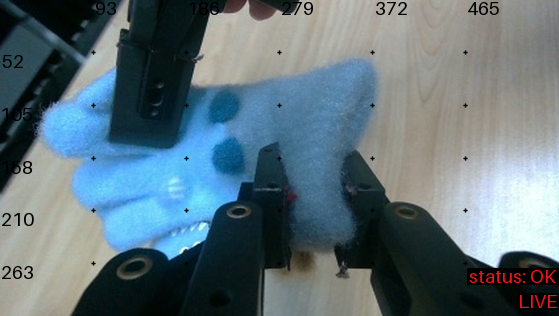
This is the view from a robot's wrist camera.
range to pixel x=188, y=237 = 124 mm.
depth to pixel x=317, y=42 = 277 mm.
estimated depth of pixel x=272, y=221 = 78 mm.
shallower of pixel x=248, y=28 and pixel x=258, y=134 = Pixel x=258, y=134.
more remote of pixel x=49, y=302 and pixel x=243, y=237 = Pixel x=49, y=302.
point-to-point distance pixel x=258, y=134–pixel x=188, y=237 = 58 mm.
